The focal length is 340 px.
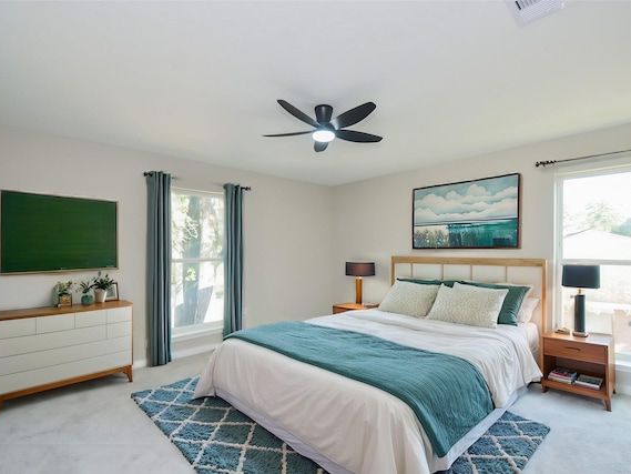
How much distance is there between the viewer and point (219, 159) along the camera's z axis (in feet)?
14.5

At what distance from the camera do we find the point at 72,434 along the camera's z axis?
2.59m

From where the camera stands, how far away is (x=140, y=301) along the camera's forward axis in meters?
4.08

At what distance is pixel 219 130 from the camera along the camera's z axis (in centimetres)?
334

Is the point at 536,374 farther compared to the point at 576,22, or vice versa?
the point at 536,374

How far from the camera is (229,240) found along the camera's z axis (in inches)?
184

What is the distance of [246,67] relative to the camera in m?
2.19

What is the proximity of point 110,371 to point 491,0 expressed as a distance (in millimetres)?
4223

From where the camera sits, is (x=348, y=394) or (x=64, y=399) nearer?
(x=348, y=394)

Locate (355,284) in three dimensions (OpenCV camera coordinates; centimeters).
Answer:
(67, 79, 557)

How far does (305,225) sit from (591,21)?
14.6 ft

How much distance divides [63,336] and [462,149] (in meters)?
4.52

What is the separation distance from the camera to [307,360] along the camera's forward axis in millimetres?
2391

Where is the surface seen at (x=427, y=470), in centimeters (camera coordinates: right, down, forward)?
(56, 117, 168)

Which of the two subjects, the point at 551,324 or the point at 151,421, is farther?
the point at 551,324

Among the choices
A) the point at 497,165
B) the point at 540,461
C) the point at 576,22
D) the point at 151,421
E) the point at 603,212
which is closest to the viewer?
the point at 576,22

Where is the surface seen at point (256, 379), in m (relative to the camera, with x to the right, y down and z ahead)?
(-0.44, 1.07, 2.58)

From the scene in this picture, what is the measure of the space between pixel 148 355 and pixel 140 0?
371 centimetres

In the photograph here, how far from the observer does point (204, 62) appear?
2150 millimetres

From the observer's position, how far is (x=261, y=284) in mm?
5188

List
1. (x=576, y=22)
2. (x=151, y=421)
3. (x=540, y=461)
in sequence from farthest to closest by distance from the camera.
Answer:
(x=151, y=421) > (x=540, y=461) > (x=576, y=22)

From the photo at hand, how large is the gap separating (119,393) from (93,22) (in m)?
3.07

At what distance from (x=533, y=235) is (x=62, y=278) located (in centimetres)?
502
